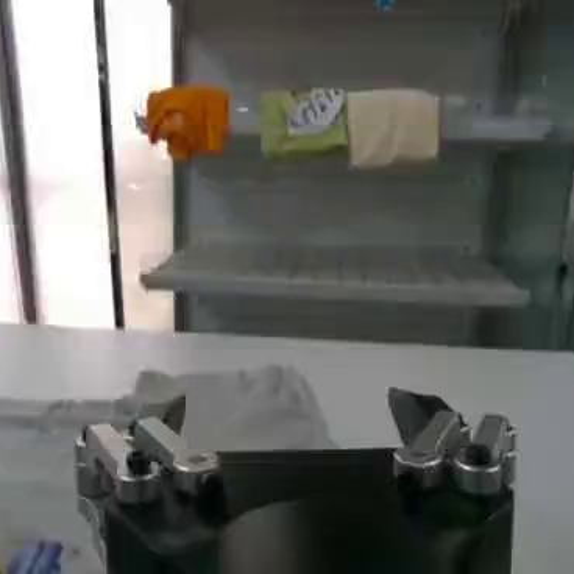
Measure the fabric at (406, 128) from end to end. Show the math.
True size ≈ 19.0 cm
Edge pixels: (348, 128), (439, 128)
Size in the image = 439 − 348 = 91 px
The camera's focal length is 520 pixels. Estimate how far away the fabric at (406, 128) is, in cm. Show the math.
Distance = focal length × true size / size in the image = 520 × 19.0 / 91 = 108.6 cm
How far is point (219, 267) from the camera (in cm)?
131.5
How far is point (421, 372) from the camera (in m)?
0.584
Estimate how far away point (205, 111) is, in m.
1.124
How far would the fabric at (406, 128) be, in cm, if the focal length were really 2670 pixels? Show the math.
Distance = focal length × true size / size in the image = 2670 × 19.0 / 91 = 557.5 cm
